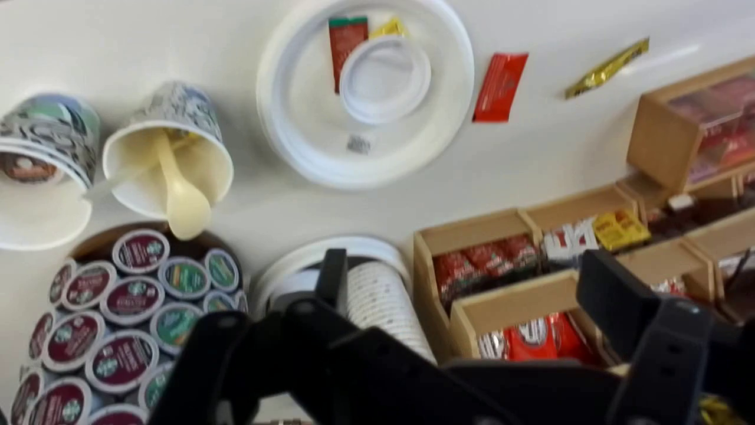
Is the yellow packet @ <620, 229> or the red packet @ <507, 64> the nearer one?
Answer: The red packet
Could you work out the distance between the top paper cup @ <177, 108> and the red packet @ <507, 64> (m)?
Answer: ~0.333m
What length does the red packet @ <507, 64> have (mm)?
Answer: ~77mm
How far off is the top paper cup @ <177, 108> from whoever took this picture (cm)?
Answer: ~33.4cm
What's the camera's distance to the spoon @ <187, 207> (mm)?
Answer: ~336mm
